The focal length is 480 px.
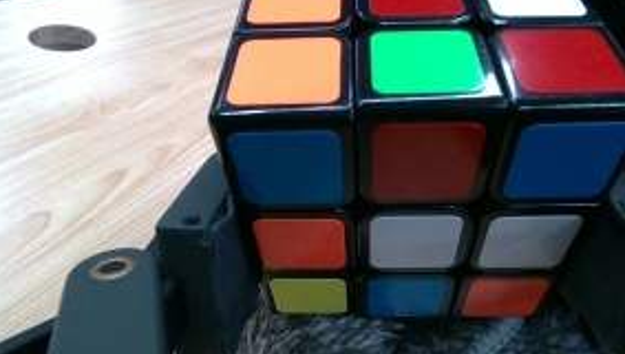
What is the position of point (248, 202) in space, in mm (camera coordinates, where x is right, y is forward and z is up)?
(-10, 80, -4)

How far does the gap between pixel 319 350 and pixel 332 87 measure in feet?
0.233

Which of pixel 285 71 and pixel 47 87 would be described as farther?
pixel 47 87

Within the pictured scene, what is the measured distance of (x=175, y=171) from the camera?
313mm

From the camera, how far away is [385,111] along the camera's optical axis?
66 millimetres

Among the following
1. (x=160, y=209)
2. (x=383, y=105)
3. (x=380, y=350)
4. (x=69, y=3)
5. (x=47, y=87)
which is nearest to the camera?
(x=383, y=105)

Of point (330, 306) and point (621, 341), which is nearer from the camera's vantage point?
point (621, 341)

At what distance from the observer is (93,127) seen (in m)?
0.332

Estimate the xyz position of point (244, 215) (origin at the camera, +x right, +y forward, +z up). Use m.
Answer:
(-0.011, 0.083, -0.007)

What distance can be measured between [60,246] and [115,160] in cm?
7.3

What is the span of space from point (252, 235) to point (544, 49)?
0.187 ft

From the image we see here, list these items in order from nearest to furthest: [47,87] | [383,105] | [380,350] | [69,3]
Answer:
[383,105], [380,350], [47,87], [69,3]

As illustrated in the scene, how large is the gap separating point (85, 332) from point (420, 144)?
50 mm

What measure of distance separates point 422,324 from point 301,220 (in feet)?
0.187

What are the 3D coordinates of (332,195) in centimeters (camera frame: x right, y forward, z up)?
(0.3, 7.8, -0.3)

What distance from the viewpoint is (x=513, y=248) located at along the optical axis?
85 mm

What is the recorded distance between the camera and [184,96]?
0.381 m

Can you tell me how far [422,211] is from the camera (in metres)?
0.080

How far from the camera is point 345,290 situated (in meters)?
0.097

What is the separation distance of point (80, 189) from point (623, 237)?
282mm

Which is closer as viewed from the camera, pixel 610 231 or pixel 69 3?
pixel 610 231

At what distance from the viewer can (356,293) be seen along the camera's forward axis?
98 millimetres

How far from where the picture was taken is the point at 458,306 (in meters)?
0.106
